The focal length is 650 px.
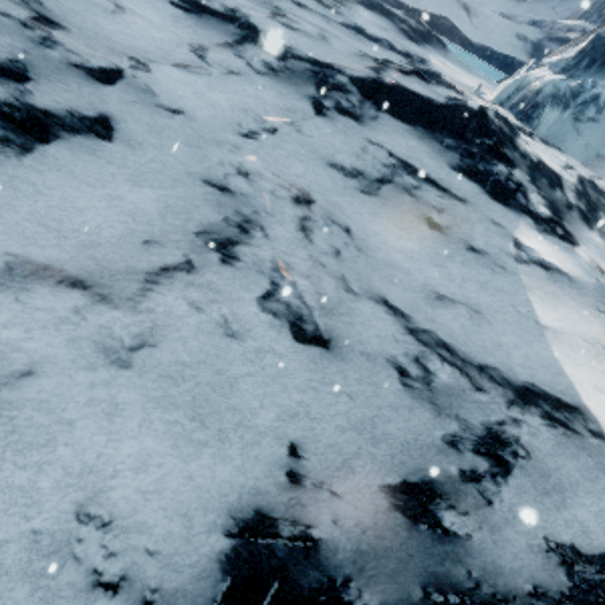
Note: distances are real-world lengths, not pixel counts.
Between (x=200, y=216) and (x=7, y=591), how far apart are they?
4.83m

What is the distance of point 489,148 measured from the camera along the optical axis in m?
13.7

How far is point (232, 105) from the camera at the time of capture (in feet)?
35.5

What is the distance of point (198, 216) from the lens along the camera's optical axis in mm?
7699

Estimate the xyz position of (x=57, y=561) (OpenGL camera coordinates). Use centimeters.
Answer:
(-138, -150, -385)

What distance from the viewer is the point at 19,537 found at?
3863 millimetres

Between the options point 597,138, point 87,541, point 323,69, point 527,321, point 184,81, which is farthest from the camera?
point 597,138

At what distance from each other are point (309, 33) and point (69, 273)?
11.6 metres

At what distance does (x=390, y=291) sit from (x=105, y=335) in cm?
381

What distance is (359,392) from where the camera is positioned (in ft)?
19.4

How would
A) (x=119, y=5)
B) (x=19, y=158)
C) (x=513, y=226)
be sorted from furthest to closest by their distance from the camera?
(x=119, y=5) > (x=513, y=226) > (x=19, y=158)

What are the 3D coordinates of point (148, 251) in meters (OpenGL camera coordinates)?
(-1.48, 0.49, -6.72)

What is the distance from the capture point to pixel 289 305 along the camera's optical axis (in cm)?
662

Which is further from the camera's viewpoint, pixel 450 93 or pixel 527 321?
pixel 450 93

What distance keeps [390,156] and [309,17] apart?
8.79 metres

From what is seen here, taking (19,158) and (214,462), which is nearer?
(214,462)

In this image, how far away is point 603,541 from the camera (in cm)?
498

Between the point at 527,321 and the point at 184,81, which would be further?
the point at 184,81

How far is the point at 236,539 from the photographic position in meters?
4.27

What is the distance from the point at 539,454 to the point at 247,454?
2776 mm

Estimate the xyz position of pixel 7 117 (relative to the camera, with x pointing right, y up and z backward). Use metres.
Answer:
(-3.09, 1.94, -7.55)

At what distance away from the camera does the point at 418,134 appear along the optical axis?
13.4m

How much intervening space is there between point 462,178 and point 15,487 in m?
10.4
